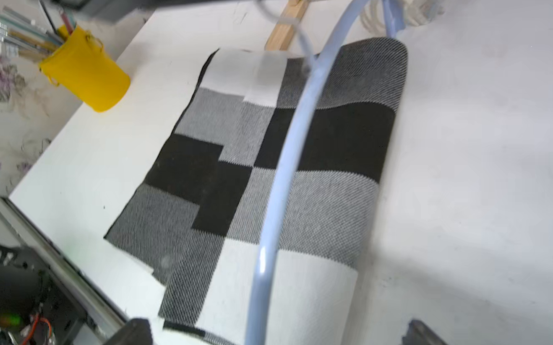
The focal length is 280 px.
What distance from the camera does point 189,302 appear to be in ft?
0.884

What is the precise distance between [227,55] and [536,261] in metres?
0.410

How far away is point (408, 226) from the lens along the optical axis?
0.769 ft

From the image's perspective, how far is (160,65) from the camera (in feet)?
1.725

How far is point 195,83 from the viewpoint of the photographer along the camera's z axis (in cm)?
45.5

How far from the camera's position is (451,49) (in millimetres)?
302

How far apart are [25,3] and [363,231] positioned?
2.259 ft

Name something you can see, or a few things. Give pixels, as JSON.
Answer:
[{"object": "pale blue plastic hanger", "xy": [284, 167]}]

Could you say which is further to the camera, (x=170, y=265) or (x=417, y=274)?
(x=170, y=265)

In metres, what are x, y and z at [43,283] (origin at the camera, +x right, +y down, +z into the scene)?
(-0.292, 0.129, 0.343)

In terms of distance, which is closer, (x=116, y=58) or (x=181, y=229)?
(x=181, y=229)

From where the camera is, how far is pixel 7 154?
0.530 metres

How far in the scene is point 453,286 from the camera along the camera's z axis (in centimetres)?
20.5

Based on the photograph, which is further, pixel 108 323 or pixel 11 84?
pixel 11 84

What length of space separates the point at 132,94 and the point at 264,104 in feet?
0.987

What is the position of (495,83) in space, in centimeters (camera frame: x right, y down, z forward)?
(20.1, -7.6, 26.6)

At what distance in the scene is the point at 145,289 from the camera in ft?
0.989

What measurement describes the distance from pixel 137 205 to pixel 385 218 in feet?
0.950
